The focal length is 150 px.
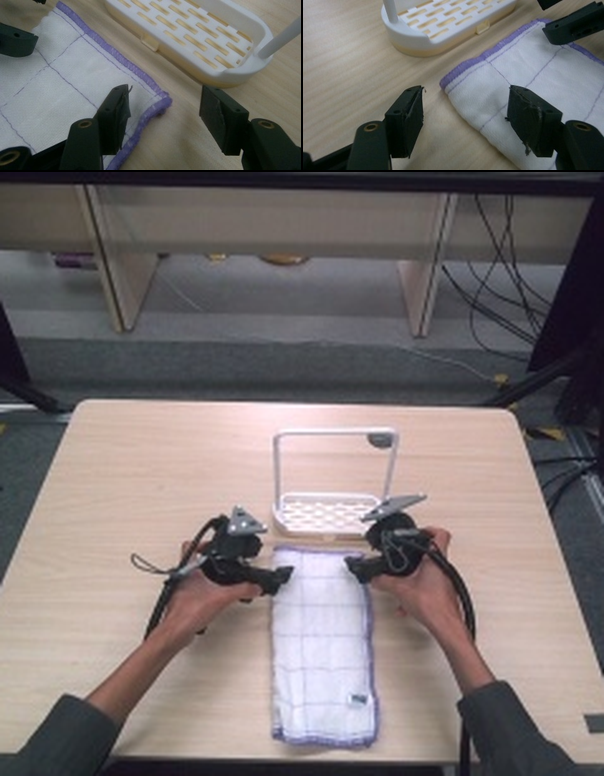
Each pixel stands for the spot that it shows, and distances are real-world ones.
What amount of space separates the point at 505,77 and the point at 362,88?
0.113m

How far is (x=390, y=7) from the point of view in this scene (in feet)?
0.367

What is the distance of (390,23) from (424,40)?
0.030m

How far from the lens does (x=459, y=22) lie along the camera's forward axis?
148 mm

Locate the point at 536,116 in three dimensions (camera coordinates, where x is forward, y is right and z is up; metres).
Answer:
(0.069, 0.037, -0.014)

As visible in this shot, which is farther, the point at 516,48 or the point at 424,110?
the point at 516,48

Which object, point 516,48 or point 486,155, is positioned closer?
point 486,155

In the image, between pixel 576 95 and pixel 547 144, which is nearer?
pixel 547 144

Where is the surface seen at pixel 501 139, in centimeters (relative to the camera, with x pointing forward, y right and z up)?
(10.6, 3.3, -3.8)

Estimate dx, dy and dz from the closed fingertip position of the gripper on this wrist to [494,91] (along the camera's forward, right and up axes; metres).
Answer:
(0.002, 0.021, 0.002)

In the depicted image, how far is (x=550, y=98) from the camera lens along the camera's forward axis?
0.124 m

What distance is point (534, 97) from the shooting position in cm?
7.8

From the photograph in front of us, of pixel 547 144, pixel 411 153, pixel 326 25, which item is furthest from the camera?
pixel 326 25

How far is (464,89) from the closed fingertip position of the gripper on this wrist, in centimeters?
0.5

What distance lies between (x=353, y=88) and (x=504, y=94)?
0.377ft

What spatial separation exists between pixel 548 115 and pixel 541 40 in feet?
0.391

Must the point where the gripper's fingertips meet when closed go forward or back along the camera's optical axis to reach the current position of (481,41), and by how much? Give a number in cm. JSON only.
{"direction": "forward", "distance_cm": 4.2}

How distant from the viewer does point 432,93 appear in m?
0.124

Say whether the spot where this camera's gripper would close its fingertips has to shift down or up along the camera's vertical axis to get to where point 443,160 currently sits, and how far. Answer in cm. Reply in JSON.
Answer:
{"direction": "down", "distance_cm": 4.2}

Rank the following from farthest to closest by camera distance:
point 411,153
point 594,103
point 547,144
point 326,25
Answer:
point 326,25
point 594,103
point 411,153
point 547,144

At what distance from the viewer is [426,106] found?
0.118 meters

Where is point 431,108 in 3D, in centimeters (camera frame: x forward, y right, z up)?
(11.8, -1.7, -1.8)

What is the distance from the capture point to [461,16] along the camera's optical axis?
15.3cm

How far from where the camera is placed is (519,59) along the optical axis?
0.141 metres

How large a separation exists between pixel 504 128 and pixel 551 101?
1.82 inches

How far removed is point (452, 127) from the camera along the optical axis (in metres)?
0.112

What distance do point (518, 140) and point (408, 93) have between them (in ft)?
0.251
